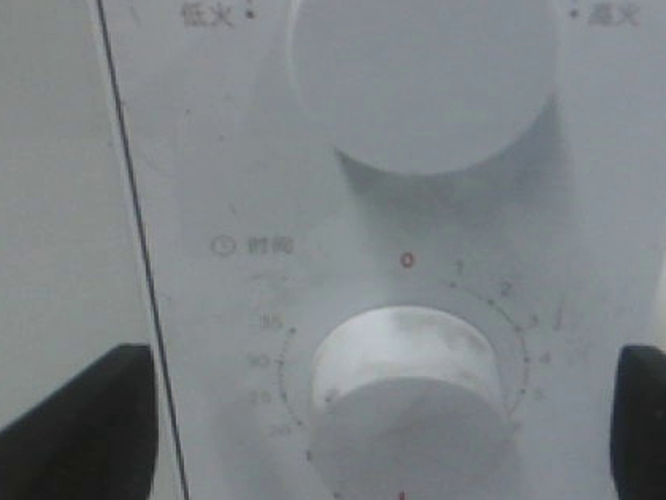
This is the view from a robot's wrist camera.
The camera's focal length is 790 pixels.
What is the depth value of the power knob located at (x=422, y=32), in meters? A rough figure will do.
0.10
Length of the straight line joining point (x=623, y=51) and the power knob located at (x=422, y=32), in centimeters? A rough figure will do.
4
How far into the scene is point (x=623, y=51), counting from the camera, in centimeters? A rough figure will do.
12
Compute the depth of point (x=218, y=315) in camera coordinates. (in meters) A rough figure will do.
0.15
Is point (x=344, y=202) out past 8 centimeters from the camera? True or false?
true
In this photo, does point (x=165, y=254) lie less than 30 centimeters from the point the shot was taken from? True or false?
true
